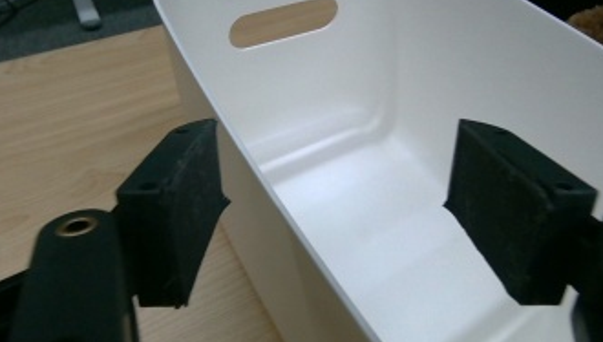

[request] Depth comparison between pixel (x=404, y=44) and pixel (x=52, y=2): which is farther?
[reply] pixel (x=52, y=2)
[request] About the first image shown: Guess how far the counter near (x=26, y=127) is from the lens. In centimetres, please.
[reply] 32.6
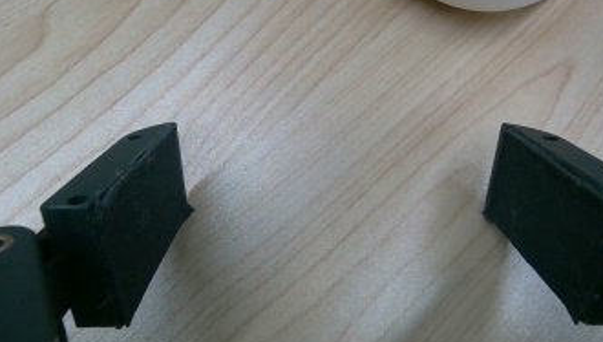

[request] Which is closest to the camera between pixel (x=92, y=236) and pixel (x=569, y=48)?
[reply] pixel (x=92, y=236)
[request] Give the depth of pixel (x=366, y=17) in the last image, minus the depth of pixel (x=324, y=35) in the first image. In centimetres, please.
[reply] -17.0
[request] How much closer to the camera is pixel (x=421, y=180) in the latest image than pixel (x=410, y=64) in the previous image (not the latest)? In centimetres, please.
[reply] 20.4
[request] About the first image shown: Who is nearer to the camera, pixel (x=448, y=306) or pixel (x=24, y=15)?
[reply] pixel (x=448, y=306)
